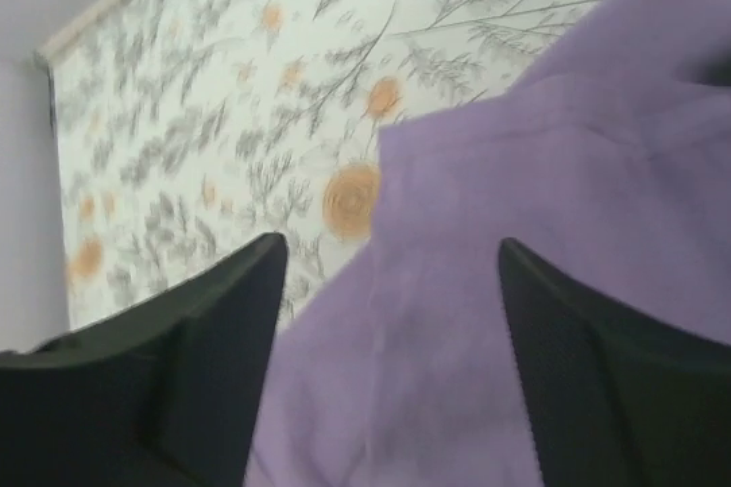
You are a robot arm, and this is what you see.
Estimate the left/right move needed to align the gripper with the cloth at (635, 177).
The lateral move that lines the hand up with the cloth at (635, 177) is 0.094 meters to the right.
